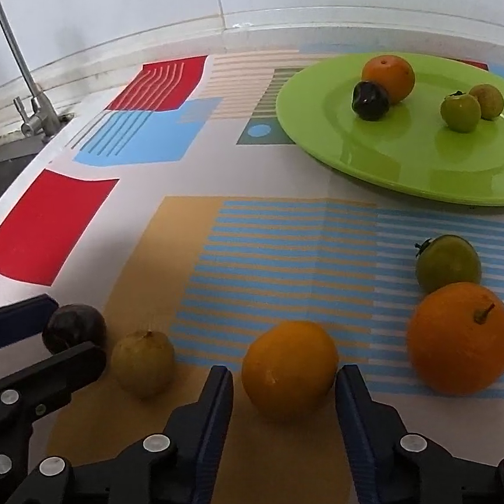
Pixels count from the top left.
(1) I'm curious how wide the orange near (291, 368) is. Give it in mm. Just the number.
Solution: 35
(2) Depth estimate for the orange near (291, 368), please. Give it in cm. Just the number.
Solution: 11.1
